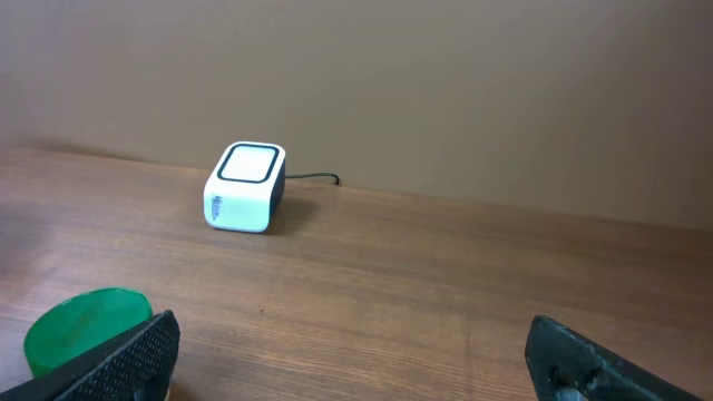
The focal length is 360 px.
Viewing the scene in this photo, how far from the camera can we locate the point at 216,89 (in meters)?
0.606

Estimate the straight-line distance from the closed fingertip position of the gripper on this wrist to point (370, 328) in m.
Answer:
0.266

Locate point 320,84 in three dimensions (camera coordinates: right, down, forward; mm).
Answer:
(-52, -183, 574)

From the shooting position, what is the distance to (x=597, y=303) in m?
0.399

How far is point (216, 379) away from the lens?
0.932 feet

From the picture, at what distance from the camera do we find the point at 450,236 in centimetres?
50.8

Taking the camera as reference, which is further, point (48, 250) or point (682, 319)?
point (48, 250)

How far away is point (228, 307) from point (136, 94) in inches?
18.90

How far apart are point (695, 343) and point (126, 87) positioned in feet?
2.809

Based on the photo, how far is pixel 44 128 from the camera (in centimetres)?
69.5

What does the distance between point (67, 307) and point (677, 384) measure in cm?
47.7

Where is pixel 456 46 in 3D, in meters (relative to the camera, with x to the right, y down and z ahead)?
(0.149, -0.221, 0.519)

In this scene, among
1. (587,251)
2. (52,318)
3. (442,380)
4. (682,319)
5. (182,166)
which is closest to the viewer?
(52,318)

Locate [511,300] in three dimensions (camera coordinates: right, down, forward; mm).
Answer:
(174, 111, 394)

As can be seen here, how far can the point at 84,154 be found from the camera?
70.8 centimetres

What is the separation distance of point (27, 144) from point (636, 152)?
109.9 centimetres

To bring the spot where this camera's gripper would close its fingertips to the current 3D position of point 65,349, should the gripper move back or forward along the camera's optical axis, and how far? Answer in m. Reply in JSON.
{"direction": "forward", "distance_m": 0.108}

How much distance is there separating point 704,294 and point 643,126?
9.51 inches

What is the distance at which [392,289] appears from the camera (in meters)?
0.399

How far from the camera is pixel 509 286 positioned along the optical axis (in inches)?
16.32

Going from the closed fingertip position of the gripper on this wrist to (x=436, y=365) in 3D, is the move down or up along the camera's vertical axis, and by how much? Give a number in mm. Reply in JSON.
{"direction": "down", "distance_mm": 109}

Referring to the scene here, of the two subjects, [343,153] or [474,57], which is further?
[343,153]

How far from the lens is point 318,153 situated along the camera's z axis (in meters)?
0.627

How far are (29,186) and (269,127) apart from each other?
15.09 inches

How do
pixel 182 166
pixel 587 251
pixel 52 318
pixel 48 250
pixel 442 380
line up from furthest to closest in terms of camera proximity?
pixel 182 166 > pixel 587 251 > pixel 48 250 > pixel 442 380 > pixel 52 318

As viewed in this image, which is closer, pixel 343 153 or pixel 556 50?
pixel 556 50

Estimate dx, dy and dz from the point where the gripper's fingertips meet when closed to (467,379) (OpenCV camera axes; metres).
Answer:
(0.095, 0.115, 0.204)
